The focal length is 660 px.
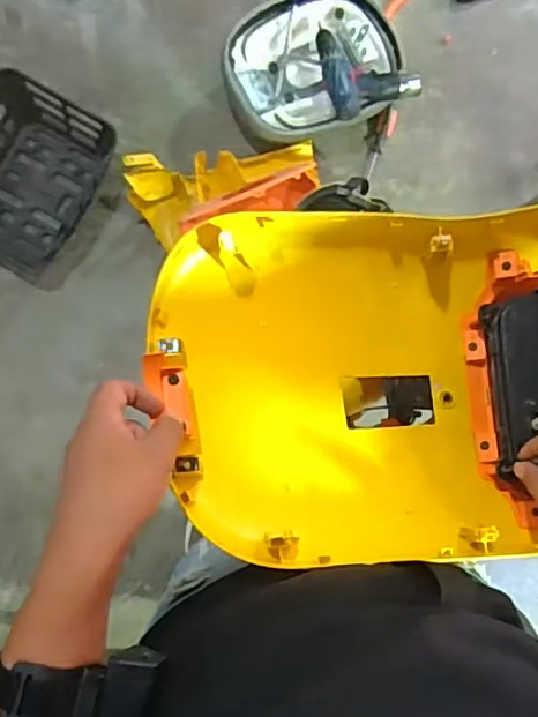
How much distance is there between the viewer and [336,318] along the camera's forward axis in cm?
61.8

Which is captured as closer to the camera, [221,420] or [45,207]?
[221,420]

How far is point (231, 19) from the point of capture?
58.96 inches

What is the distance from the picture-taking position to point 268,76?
1.443m

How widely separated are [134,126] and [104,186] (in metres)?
0.171

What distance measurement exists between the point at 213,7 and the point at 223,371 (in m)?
1.171

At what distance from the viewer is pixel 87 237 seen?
144.3 cm

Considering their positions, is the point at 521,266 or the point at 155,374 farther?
the point at 521,266

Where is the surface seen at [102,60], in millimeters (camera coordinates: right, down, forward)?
(-337, -604, 1539)

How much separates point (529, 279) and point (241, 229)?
0.977 feet

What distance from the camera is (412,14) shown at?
156.1cm

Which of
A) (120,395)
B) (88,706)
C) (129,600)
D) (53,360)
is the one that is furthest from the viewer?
(53,360)

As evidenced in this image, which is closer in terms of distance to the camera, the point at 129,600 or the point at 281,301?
the point at 281,301

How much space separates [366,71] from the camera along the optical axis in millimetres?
1403

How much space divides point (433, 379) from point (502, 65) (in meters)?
1.134

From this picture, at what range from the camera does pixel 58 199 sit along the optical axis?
149.0 centimetres

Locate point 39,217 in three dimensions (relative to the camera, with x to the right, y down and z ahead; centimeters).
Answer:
(-45.2, -27.0, 144.6)

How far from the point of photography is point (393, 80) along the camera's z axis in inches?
54.61

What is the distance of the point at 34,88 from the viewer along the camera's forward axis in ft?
4.672

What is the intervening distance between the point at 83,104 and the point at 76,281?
1.230 ft

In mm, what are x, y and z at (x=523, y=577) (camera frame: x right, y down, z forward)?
(568, 487, 1369)

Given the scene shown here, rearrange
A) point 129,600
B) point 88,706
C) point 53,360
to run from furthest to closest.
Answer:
point 53,360 > point 129,600 > point 88,706

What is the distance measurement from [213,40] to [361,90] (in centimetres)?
33.6
